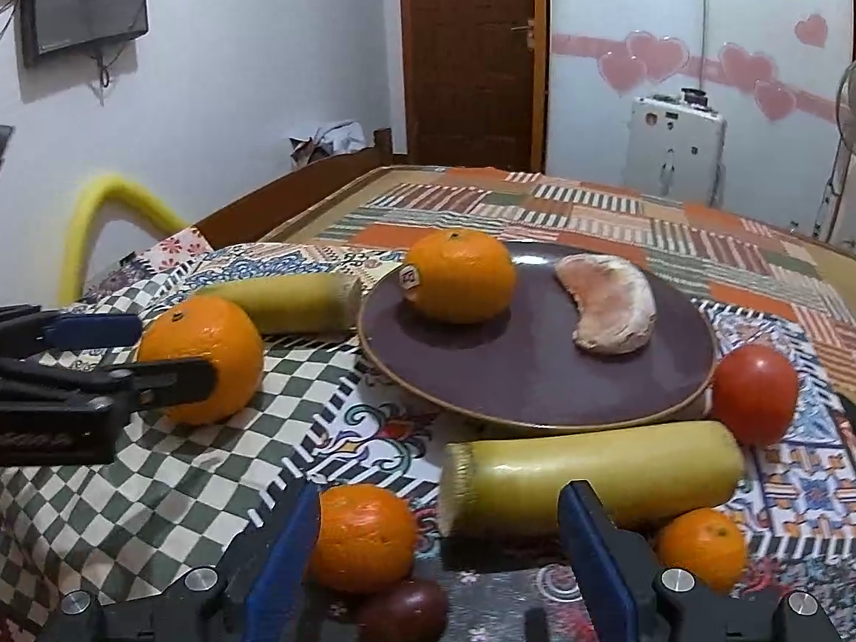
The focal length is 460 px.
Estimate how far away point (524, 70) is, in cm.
213.0
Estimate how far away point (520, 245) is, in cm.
31.6
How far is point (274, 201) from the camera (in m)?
0.906
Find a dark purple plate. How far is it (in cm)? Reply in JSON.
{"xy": [516, 370], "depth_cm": 22.3}
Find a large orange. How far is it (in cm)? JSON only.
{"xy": [459, 273], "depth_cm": 22.7}
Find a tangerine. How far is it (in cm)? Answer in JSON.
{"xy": [365, 550], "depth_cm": 12.6}
